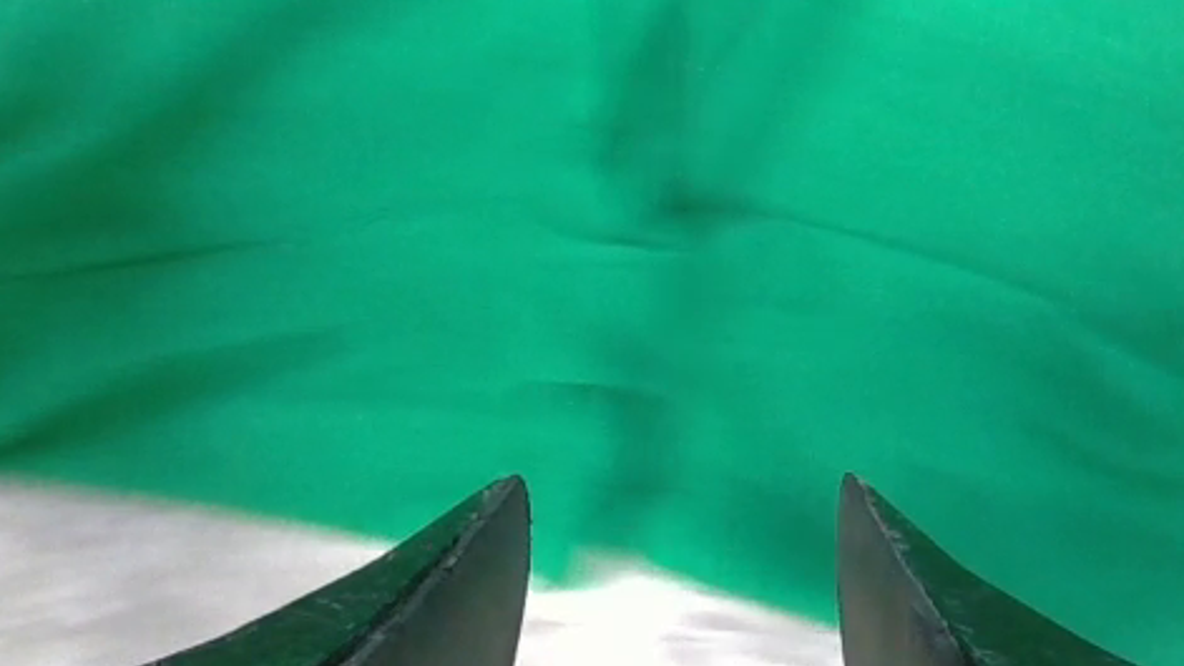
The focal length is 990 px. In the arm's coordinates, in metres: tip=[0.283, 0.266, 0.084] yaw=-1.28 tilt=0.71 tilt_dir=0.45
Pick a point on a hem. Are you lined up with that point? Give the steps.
Hem: at (740, 561)
Where the gripper would land if it went straight down: (734, 417)
Error right in the image ≈ 0.002 m
Error up in the image ≈ -0.033 m
Image right, in the arm's axes = (cos(yaw), sin(yaw)) = (cos(-1.28), sin(-1.28)) = (0.287, -0.958)
Image up, in the arm's axes = (-sin(yaw), cos(yaw)) = (0.958, 0.287)
Move = error right * image right + error up * image up = 0.002 * (0.287, -0.958) + (-0.033) * (0.958, 0.287) = (-0.031, -0.011) m
New position = tip + move = (0.283, 0.266) + (-0.031, -0.011) = (0.252, 0.255) m
Length of the move = sqrt((-0.031)^2 + (-0.011)^2) = 0.033 m
Lined up (within 0.02 m)? 0.033 >= 0.02, so no
